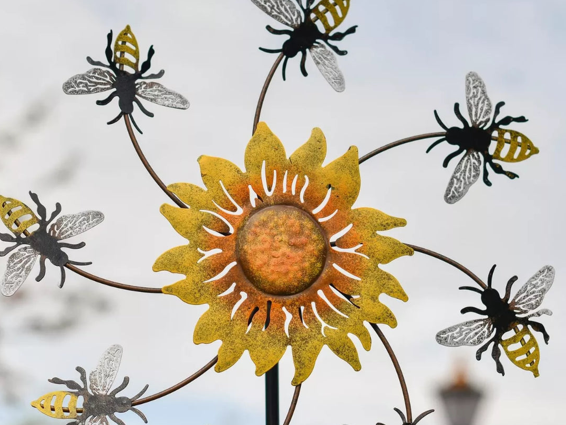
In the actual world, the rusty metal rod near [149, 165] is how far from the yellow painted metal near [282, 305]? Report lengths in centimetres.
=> approximately 17.6 centimetres
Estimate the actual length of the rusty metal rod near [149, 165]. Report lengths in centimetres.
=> approximately 9.8 centimetres
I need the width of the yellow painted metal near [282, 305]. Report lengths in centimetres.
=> approximately 21.8 centimetres
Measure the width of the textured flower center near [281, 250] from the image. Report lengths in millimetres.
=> approximately 79 millimetres
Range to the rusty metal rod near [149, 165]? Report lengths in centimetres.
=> approximately 111.3 centimetres
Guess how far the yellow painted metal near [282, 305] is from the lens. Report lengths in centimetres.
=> approximately 107.6 centimetres
